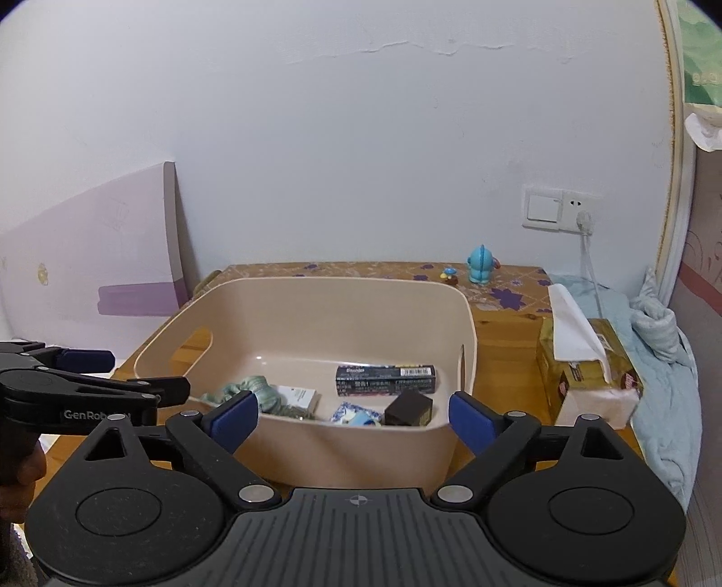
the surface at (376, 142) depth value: 59.7 centimeters
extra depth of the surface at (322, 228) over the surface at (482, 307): 17.9 centimeters
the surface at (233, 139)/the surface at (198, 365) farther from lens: The surface at (233, 139)
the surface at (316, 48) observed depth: 50.5 centimeters
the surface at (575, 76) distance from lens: 43.2 centimeters
